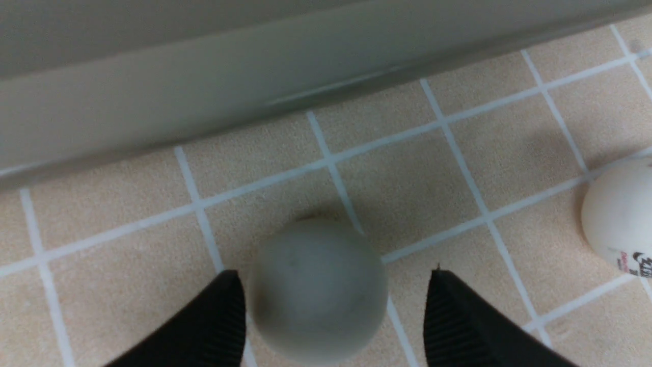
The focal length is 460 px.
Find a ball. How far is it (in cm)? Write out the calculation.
Position in the image: (318, 278)
Opposite edges: (250, 272), (384, 312)
Size in pixels = sqrt((384 - 250)^2 + (312 - 272)^2) = 140 px
True size: about 3.5 cm
Distance from the camera = focal length * true size / size in pixels = 460 * 3.5 / 140 = 11.5 cm
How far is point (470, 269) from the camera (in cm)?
15.6
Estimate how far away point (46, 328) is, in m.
0.128
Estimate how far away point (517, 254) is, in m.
0.161
